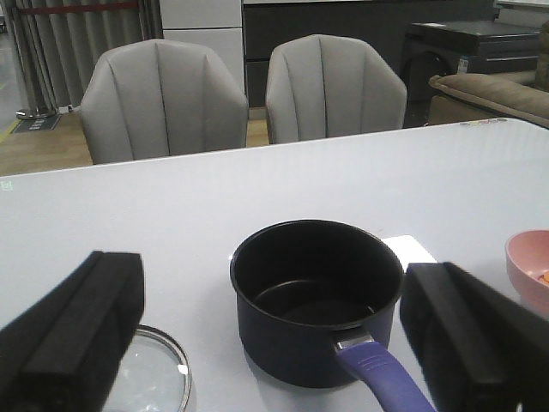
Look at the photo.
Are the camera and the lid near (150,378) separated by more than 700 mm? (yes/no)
No.
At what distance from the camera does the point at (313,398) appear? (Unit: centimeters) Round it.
Approximately 39 cm.
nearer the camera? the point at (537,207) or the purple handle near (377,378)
The purple handle near (377,378).
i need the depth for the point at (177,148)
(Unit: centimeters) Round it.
Approximately 139 cm.
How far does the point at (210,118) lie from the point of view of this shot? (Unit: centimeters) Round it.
Approximately 134 cm.
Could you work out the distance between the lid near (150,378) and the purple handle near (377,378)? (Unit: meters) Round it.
Approximately 0.23 m.
